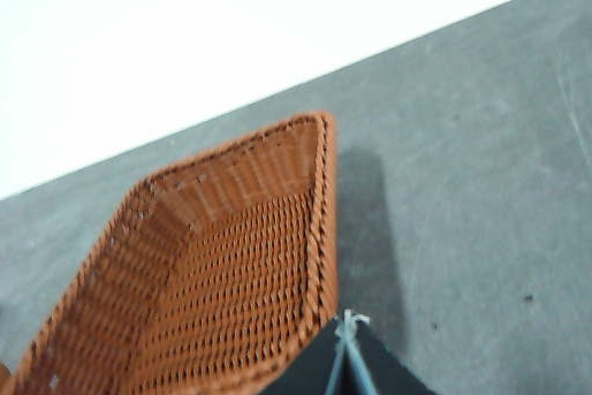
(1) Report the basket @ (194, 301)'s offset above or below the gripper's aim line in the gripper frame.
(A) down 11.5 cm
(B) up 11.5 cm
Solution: A
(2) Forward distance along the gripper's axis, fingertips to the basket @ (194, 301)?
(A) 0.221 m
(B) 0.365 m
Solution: A
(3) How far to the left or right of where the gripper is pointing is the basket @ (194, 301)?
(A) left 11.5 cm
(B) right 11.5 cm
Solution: A
